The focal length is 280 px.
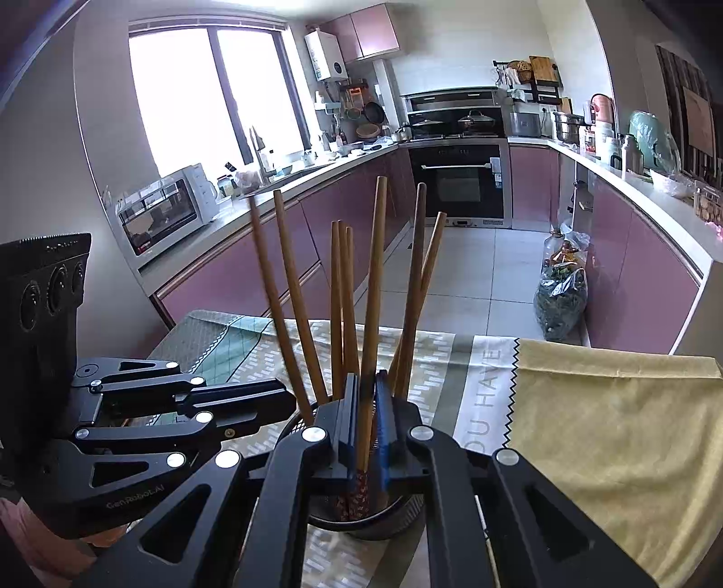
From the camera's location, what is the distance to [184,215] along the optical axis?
31.75 inches

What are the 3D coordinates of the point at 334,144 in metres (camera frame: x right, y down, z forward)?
(-0.242, -1.404, 2.006)

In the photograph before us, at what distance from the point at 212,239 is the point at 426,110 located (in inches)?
88.37

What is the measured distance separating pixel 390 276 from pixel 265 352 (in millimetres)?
1556

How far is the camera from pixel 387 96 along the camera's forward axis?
208.7cm

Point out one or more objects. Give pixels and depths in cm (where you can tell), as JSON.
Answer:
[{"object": "yellow cloth", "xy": [610, 429]}, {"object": "holder", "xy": [371, 520], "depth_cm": 10.6}, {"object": "oven", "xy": [457, 181], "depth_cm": 200.1}, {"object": "chopstick", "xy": [375, 294]}]

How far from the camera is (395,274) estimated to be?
1864 mm

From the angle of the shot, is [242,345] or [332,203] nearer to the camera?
[242,345]

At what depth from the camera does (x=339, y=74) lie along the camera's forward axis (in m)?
1.797

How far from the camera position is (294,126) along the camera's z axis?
1.921 metres

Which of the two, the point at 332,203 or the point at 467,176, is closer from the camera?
the point at 332,203

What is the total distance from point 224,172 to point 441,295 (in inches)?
60.17

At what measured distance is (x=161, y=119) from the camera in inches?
36.09

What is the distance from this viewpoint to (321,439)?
0.251ft

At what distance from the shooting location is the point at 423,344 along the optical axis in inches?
12.40

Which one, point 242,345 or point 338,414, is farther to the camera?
point 242,345

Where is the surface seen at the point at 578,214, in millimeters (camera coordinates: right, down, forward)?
(1205, -553, 1137)

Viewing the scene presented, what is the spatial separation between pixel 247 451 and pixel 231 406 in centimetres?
18.3
